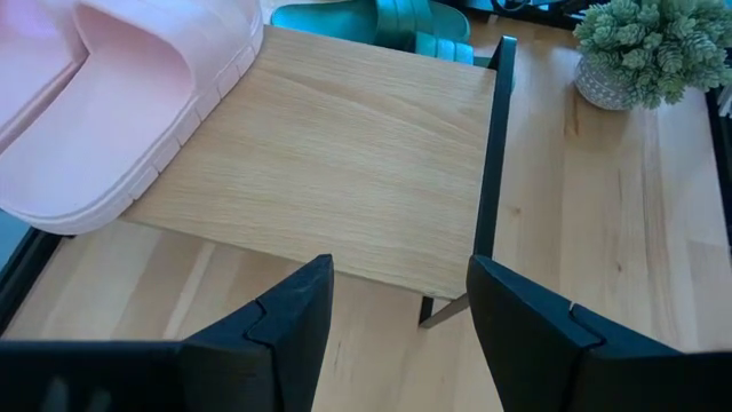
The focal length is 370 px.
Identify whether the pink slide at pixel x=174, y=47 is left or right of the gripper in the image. left
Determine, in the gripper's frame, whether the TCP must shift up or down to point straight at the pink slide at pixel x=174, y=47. up
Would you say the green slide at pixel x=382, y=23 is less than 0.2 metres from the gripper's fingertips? no
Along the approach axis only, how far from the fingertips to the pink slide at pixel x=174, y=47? about 0.16 metres
